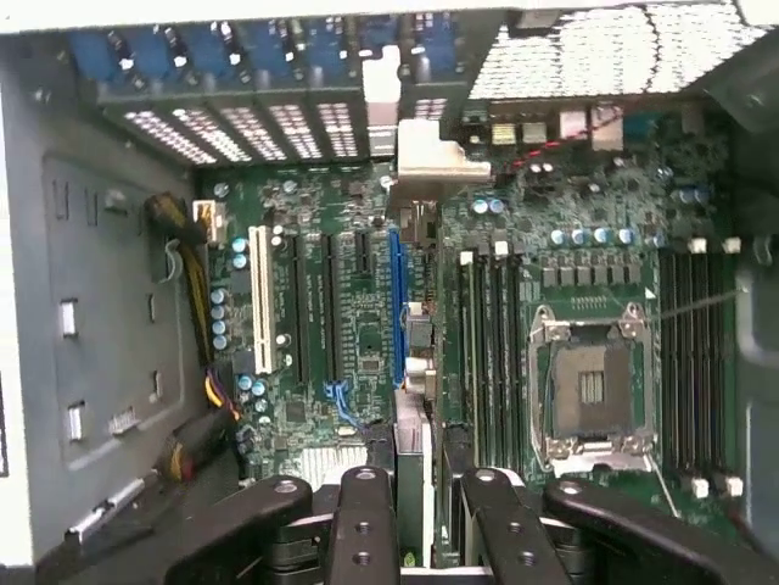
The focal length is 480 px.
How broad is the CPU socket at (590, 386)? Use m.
Something like 0.078 metres.
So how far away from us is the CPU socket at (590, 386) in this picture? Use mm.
Approximately 293 millimetres.
